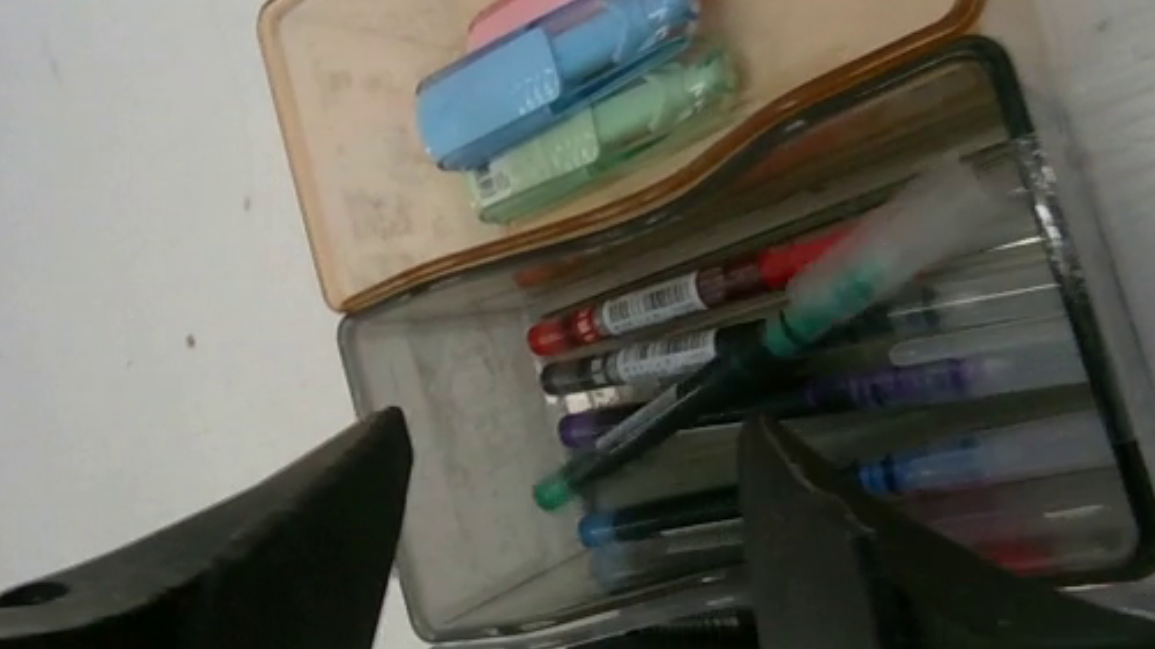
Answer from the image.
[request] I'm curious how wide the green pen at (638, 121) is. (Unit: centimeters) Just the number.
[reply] 1.6
